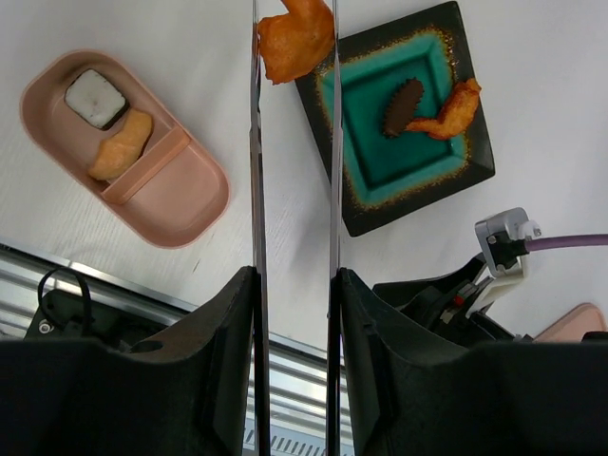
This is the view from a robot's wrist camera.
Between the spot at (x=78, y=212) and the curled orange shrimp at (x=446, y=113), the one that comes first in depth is the spot at (x=78, y=212).
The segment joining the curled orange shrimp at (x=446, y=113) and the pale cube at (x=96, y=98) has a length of 36.4 cm.
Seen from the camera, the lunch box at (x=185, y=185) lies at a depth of 38.4 cm.
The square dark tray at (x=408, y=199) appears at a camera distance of 43.9 cm.
